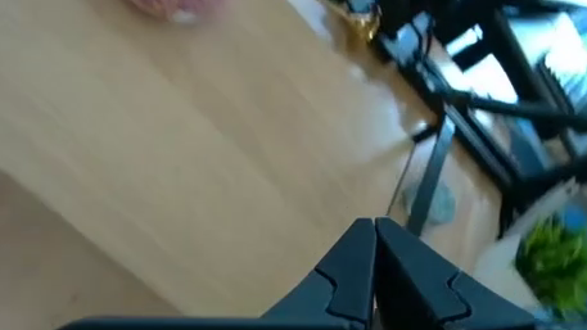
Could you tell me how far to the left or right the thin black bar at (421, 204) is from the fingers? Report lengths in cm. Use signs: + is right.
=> 4.0
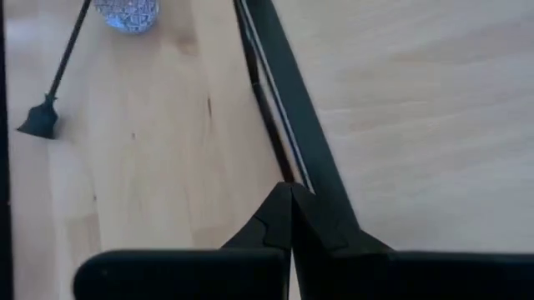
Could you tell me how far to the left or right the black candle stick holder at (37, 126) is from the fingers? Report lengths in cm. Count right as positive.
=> -24.5
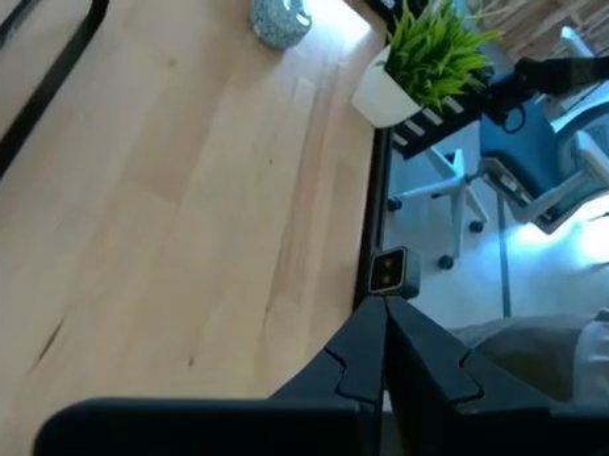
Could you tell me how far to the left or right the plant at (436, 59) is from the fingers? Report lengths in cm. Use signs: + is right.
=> 8.7
